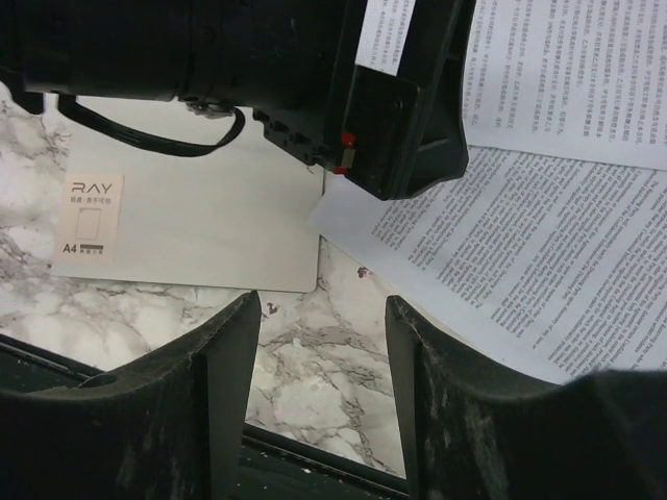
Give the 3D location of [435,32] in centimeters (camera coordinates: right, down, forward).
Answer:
(3.8, -8.4, 15.5)

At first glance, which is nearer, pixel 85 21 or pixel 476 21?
pixel 85 21

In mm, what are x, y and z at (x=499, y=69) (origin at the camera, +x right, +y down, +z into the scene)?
(127, -144, 316)

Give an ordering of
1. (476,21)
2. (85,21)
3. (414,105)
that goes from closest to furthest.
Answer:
(85,21), (414,105), (476,21)

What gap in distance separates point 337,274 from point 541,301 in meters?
0.150

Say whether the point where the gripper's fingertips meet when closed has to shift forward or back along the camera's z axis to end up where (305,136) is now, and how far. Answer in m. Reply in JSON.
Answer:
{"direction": "forward", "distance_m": 0.050}

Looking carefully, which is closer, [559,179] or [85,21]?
[85,21]

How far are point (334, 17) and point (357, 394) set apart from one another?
250 mm

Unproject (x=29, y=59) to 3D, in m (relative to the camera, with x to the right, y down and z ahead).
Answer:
(-0.092, -0.058, 0.121)

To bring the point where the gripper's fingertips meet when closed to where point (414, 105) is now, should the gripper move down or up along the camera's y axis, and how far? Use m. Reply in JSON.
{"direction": "up", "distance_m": 0.078}

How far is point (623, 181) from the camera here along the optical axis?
290 millimetres

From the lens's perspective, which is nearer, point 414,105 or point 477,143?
point 414,105

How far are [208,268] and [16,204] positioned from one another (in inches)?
8.88

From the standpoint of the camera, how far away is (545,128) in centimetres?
30.4

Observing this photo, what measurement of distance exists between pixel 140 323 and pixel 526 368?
31.3 centimetres

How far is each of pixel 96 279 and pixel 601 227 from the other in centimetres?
41.7

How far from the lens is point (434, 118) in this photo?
0.194 metres

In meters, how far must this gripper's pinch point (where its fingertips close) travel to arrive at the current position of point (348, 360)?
0.177

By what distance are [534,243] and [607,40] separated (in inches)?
6.49

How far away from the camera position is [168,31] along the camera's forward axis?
13.3 centimetres

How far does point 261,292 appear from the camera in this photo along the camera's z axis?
33.3 centimetres

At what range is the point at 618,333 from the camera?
27.8 cm

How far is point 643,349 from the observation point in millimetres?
274

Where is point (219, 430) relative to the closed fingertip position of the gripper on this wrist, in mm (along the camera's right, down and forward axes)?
(-23, 24, -50)

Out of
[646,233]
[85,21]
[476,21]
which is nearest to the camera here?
[85,21]

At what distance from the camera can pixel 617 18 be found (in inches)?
11.98

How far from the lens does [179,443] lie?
0.248ft
